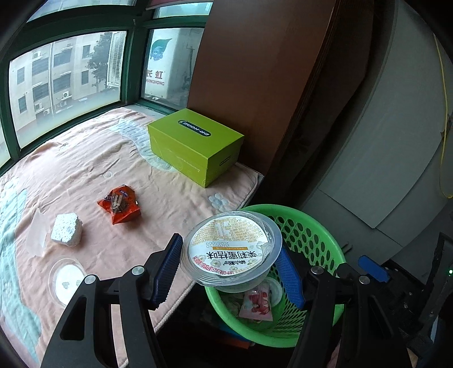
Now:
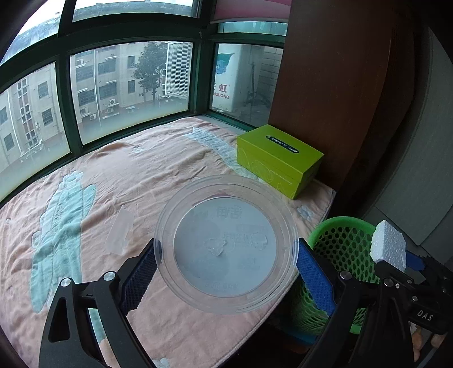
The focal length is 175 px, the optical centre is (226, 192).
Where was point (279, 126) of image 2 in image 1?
[197, 109]
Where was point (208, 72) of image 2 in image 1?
[140, 60]
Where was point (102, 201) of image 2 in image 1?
[30, 205]
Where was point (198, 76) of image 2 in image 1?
[129, 65]
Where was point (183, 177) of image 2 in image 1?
[96, 172]
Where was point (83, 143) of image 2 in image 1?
[22, 147]
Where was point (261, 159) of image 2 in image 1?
[169, 146]
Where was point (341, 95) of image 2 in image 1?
[264, 69]
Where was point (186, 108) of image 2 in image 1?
[118, 98]
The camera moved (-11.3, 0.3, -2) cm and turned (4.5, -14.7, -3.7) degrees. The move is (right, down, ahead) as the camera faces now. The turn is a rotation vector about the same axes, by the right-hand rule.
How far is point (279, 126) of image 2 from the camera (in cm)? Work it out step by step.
In image 1: (197, 109)
Lens distortion: too large to triangulate
Depth by eye ≈ 50.4 cm
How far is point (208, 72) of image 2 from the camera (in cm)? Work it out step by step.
In image 1: (140, 60)
Lens distortion: too large to triangulate
Depth by eye ≈ 71.0 cm
